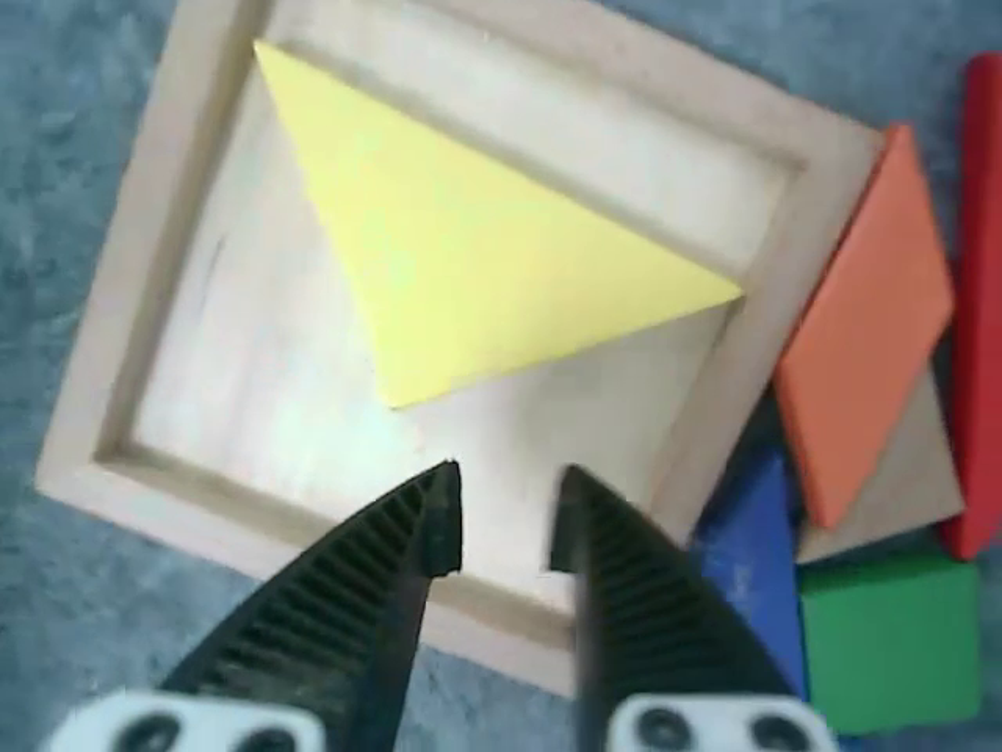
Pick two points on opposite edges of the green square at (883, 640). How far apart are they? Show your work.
Real size ≈ 3.5 cm
Edges: (805, 649), (978, 631)
Apparent size = √((978 − 805)² + (649 − 631)²) = 174 px
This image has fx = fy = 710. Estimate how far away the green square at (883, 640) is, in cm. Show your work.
Depth = focal length × real size ÷ apparent size = 710 × 3.5 ÷ 174 = 14.3 cm
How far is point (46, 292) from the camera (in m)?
0.146
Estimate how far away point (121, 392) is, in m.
0.145
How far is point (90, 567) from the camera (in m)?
0.156
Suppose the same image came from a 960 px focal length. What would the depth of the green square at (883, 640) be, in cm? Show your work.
Depth = focal length × real size ÷ apparent size = 960 × 3.5 ÷ 174 = 19.3 cm
